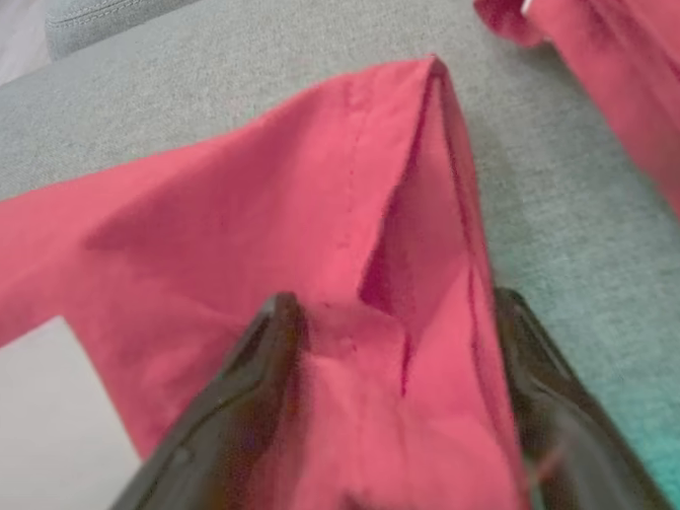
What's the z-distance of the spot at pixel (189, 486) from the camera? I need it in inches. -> roughly 2.7 inches
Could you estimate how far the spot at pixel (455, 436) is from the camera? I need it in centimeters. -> roughly 7.1 centimeters
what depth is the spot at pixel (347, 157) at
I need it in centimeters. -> roughly 10.4 centimeters
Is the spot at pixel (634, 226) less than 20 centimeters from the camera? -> yes
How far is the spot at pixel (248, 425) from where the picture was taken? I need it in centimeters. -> roughly 7.8 centimeters
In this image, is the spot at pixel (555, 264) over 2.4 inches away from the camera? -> yes
